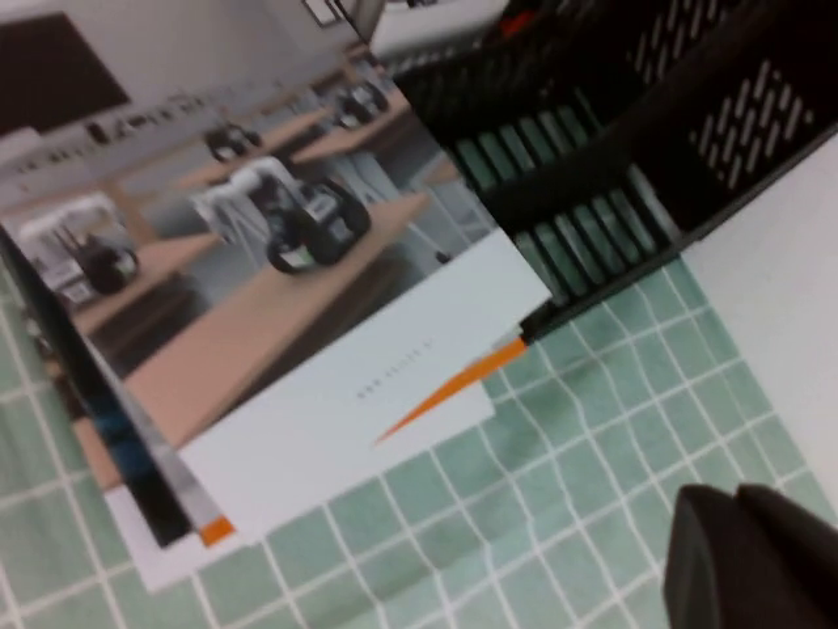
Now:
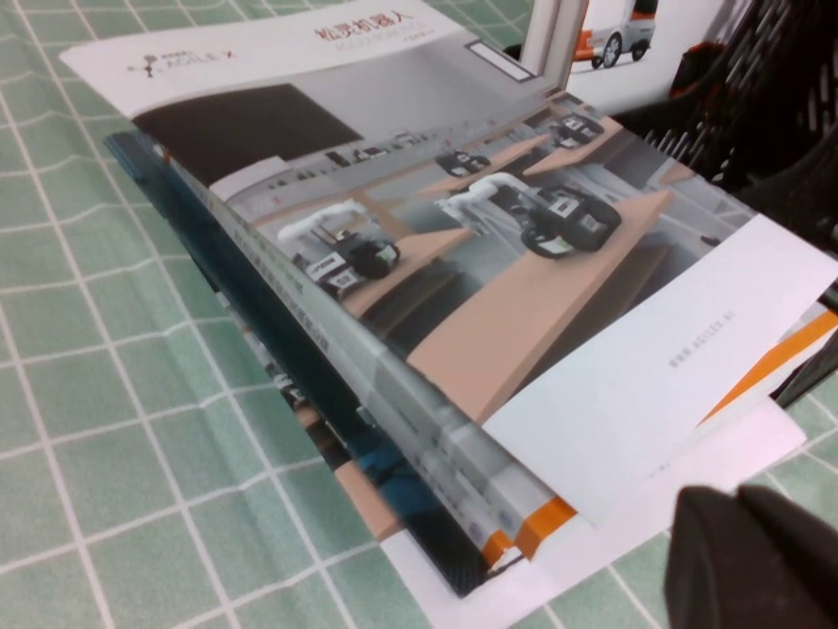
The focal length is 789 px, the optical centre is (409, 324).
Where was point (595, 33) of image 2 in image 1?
out of view
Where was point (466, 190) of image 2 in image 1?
[227, 181]
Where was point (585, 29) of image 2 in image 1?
out of view
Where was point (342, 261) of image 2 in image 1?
[79, 270]
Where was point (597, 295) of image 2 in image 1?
[318, 317]
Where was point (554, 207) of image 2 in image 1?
[310, 207]
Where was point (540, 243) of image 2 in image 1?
[282, 253]
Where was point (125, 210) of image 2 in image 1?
out of view
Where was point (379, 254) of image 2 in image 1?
[116, 265]
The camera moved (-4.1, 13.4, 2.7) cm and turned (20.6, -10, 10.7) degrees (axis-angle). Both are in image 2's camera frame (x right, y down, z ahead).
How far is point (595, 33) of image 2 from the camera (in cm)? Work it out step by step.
In image 1: out of view, so can't triangulate
Estimated depth ≈ 47.1 cm
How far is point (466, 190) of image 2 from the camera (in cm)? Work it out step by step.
In image 1: (227, 181)
Lens distortion: small
Without the rotation = (227, 181) rotated by (-20.6, 10, -10.7) degrees = (371, 490)
Disparity in y = 490 − 190 = 300 px
Pixels from centre = 490 − 324 = 166 px
Depth = (focal length × move down − pixels from centre × move ahead) ÷ disparity = (789 × 13.4 − 166 × 2.7) ÷ 300 = (10572.6 − 448.2) ÷ 300 = 10124.4 ÷ 300 = 33.7 cm
